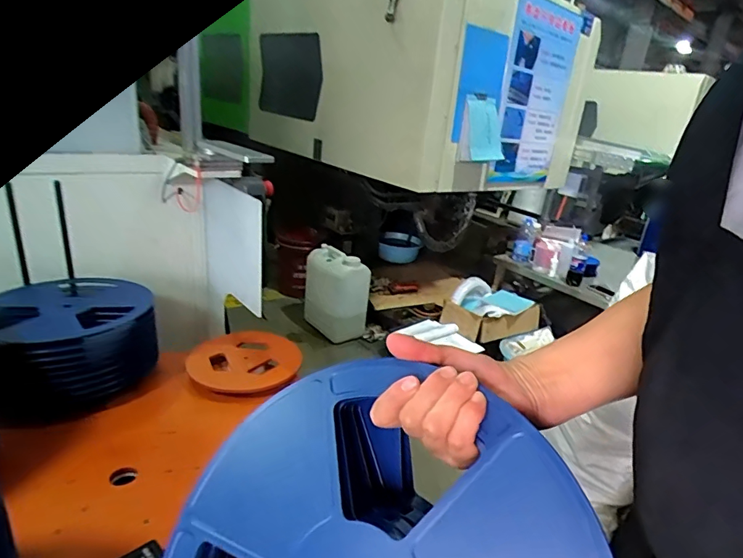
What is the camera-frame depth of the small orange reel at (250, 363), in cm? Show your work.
Edge pixels: (184, 366), (302, 359)
Actual span across the view ≈ 29.5 cm
Span in pixels = sqrt((302 - 184)^2 + (366 - 359)^2) = 118 px
Focal length ≈ 460 px
Distance = focal length * actual span / span in pixels = 460 * 29.5 / 118 = 115.0 cm
